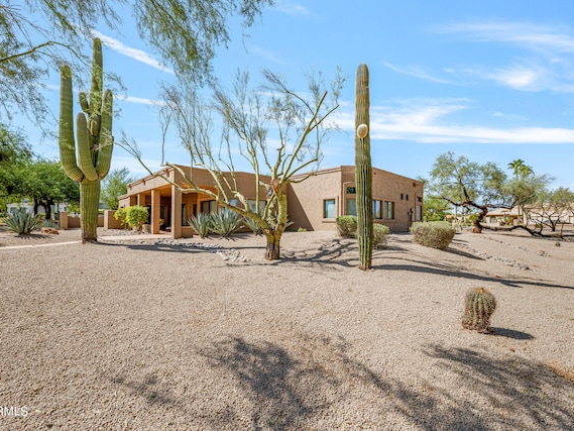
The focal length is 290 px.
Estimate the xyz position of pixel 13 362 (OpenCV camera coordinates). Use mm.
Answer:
(-3077, 1657, 3192)

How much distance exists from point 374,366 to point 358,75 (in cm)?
750

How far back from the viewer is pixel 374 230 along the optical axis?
35.9ft

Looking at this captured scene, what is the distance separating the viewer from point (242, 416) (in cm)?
268

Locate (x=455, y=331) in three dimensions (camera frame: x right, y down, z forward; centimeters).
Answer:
(253, 175, 447)

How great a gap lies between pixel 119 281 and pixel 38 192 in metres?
25.8

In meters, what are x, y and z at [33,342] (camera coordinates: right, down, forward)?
(-3.21, 1.61, 3.60)

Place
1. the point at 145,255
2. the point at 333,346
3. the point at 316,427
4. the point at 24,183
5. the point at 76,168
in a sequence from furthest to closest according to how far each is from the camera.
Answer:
1. the point at 24,183
2. the point at 76,168
3. the point at 145,255
4. the point at 333,346
5. the point at 316,427

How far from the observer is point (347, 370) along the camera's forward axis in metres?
3.41

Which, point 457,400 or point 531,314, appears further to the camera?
point 531,314

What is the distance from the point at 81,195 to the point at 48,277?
6.46 m

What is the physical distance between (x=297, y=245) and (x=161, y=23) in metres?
8.74

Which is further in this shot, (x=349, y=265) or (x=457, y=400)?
(x=349, y=265)

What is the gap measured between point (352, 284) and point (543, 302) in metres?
3.82

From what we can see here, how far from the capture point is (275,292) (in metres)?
5.96

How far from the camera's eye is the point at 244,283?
6489 mm

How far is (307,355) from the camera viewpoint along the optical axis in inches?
145

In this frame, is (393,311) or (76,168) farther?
(76,168)

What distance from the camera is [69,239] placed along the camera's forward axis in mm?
13022

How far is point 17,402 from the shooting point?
2.68 m

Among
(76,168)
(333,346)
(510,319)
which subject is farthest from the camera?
(76,168)

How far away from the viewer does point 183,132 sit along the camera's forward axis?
33.7ft

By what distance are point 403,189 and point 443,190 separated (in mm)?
7729
